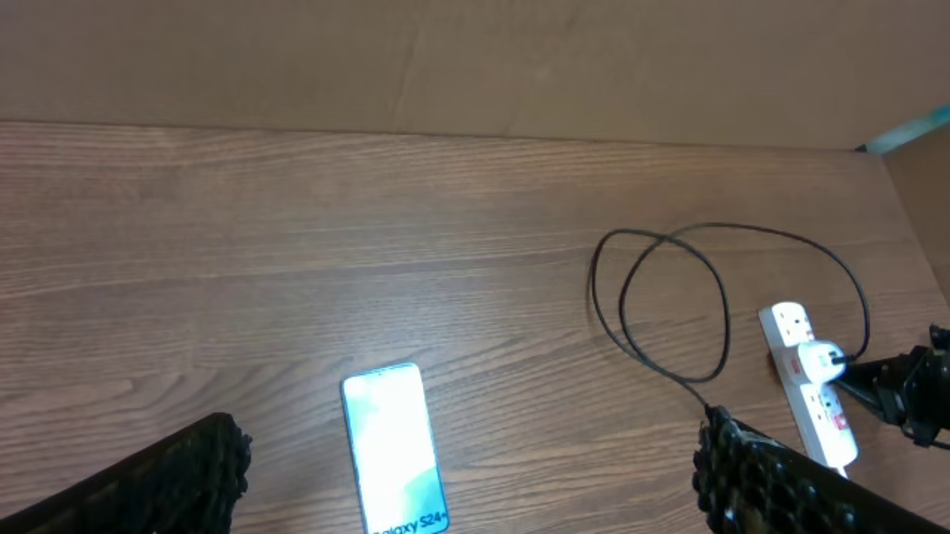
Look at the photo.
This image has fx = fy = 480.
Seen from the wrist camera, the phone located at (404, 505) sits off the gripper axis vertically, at 12.5 inches down.
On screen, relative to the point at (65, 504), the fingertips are higher.
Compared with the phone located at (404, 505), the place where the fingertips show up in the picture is higher.
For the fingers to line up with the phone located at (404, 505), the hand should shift 2.6 inches to the left.
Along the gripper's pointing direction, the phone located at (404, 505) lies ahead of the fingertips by 9.0 inches.
